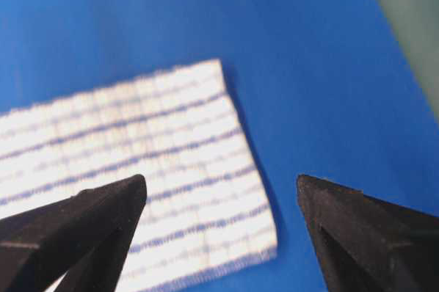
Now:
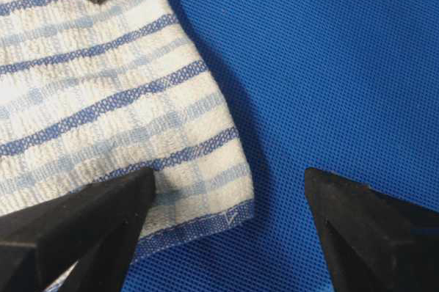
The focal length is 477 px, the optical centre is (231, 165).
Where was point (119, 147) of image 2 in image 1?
[213, 210]
